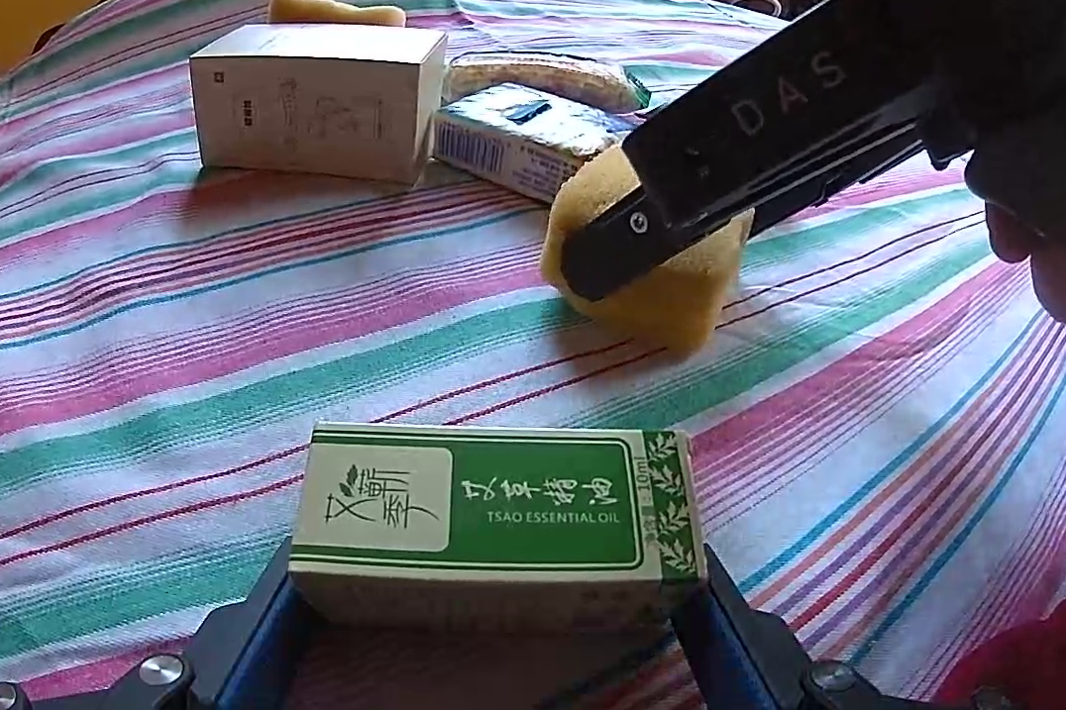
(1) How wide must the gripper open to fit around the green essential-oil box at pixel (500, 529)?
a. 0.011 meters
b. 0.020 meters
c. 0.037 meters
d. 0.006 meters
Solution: c.
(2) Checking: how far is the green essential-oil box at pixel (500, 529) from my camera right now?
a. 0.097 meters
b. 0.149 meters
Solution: a.
